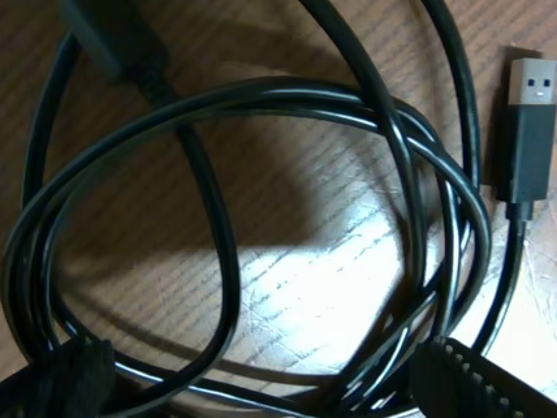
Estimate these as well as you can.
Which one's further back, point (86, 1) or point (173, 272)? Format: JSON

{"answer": "point (173, 272)"}

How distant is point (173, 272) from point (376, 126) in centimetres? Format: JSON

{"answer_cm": 7.0}

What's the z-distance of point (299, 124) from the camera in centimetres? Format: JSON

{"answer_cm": 11.5}

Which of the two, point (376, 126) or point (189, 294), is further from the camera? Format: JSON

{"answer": "point (189, 294)"}

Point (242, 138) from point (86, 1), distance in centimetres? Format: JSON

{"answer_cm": 4.8}

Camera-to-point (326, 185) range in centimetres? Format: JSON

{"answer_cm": 12.1}

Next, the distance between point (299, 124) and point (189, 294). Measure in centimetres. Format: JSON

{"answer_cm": 5.9}

